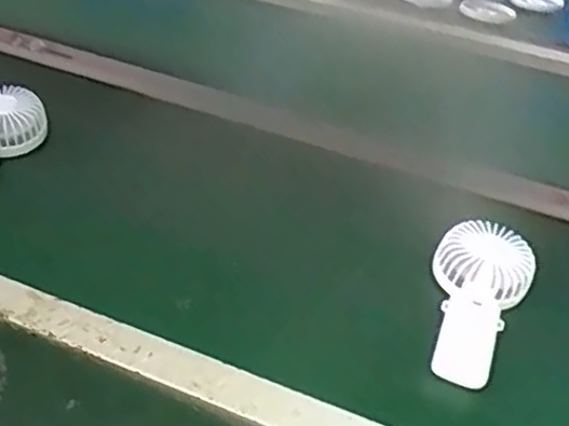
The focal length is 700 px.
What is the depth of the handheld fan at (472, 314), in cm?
63.7
